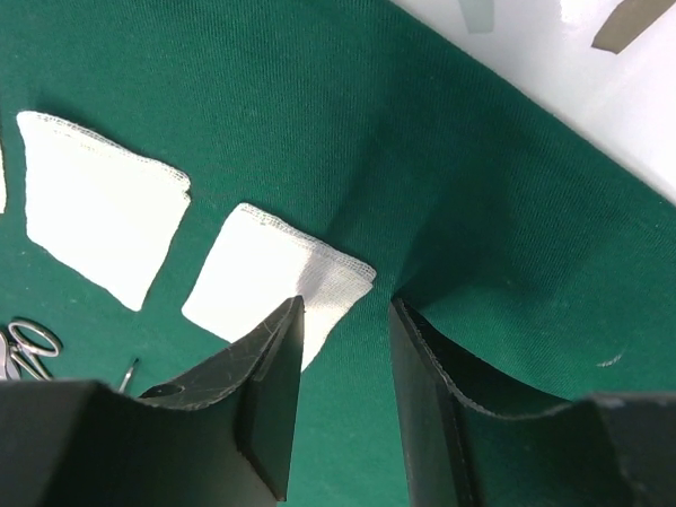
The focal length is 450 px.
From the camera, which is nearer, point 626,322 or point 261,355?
point 261,355

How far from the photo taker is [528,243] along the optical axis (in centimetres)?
12.4

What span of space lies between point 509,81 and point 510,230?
0.137 ft

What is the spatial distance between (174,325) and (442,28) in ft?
0.51

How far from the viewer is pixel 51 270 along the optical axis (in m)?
0.18

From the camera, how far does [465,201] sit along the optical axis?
0.394ft

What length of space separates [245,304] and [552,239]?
109mm

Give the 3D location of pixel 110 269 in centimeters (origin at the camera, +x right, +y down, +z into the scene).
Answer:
(-8.9, 0.6, 17.5)

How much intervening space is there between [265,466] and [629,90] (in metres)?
0.11

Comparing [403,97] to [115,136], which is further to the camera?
[115,136]

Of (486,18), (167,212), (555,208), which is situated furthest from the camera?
(167,212)

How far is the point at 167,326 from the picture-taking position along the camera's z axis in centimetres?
19.3

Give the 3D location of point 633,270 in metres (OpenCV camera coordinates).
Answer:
(0.084, 0.005, 0.122)

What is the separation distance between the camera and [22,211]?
0.537 ft

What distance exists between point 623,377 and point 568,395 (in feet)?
0.07

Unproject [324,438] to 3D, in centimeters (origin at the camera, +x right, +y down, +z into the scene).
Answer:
(-0.7, 9.6, 23.0)

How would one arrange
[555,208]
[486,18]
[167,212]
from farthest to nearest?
[167,212] → [555,208] → [486,18]

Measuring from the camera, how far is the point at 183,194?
0.14 meters

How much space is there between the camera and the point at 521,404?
6.7cm

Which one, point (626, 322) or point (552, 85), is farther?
point (626, 322)

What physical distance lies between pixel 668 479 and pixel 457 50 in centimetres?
9.0

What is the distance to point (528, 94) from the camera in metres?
0.10

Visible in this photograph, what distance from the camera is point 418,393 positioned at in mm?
92
